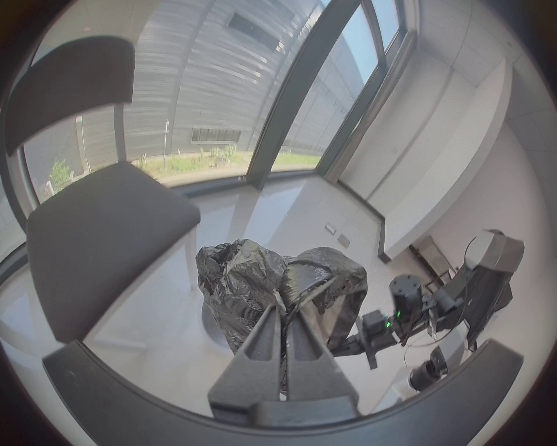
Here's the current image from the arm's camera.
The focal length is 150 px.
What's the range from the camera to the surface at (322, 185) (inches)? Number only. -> 83.8
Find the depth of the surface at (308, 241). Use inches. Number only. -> 43.6
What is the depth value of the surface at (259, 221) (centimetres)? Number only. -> 102.7
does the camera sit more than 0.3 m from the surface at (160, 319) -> yes
